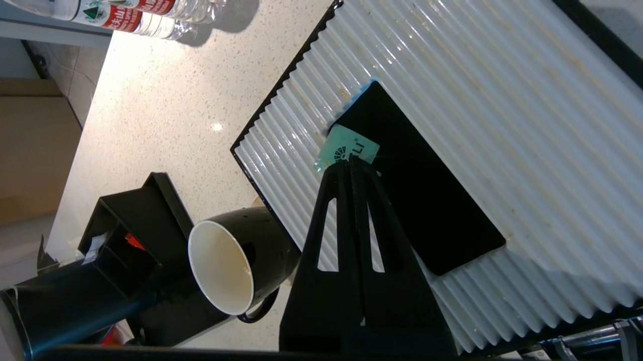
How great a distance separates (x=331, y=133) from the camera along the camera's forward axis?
0.419 feet

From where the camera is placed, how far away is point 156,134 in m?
0.479

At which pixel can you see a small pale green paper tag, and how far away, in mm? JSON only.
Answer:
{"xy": [349, 146], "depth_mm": 127}

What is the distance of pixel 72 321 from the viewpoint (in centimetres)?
48.0

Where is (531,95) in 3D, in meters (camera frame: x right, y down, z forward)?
(0.058, -0.025, 0.090)

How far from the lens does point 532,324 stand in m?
0.102

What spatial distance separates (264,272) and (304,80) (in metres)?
0.196

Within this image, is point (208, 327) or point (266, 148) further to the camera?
point (208, 327)

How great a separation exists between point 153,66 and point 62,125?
8.136ft

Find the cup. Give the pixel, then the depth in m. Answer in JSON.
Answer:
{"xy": [236, 266], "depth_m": 0.345}

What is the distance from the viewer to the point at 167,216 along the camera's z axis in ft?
1.516

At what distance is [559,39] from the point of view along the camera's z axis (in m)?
0.084

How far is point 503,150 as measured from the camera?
97mm

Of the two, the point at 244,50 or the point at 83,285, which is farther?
the point at 83,285

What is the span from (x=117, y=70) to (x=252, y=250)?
1.367 feet

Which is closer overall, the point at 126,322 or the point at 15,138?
the point at 126,322

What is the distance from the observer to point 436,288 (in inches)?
4.66

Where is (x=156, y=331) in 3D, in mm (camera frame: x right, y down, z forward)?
(-324, 289, 626)

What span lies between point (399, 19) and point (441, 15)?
1.3 cm
